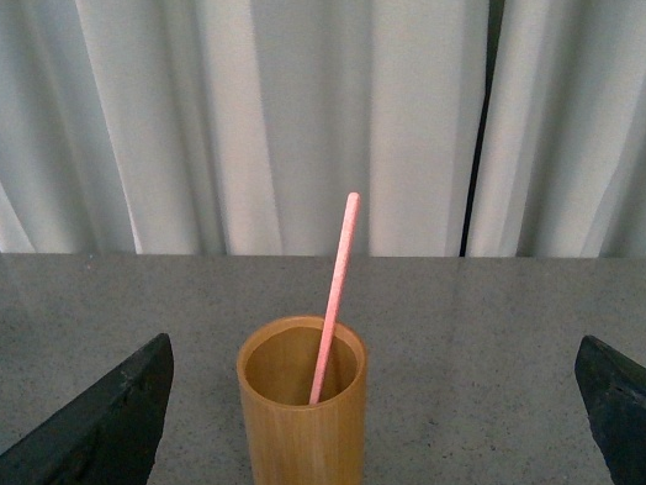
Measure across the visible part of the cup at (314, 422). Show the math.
Physical size ≈ 7.3 cm
Opposite edges: (244, 422), (363, 422)
Size in the image = 363 - 244 = 119 px
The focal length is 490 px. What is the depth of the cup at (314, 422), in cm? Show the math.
Depth = focal length * physical size / size in the image = 490 * 7.3 / 119 = 30.1 cm
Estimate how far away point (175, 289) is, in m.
0.592
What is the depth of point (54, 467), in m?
0.066
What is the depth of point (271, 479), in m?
0.314
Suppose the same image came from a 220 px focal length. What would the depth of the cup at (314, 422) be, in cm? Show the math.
Depth = focal length * physical size / size in the image = 220 * 7.3 / 119 = 13.5 cm
